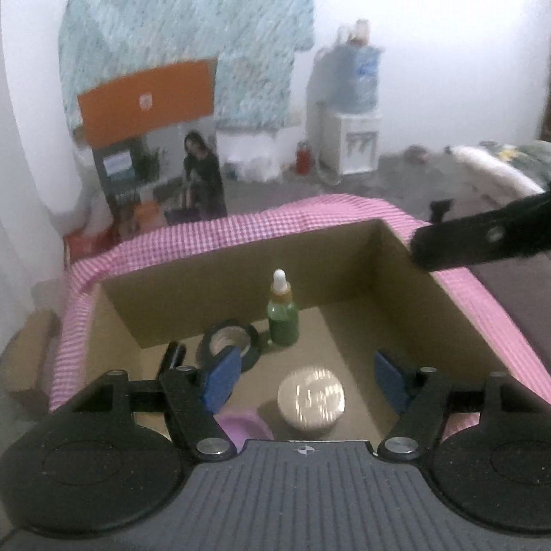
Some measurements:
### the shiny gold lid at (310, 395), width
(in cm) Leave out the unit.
5.6

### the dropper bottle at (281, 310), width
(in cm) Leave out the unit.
3.0

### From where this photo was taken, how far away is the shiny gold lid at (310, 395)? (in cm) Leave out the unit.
25.6

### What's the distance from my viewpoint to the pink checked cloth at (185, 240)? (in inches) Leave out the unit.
17.5

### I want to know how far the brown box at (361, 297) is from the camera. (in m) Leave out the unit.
0.394

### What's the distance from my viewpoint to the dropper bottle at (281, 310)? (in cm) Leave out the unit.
31.1

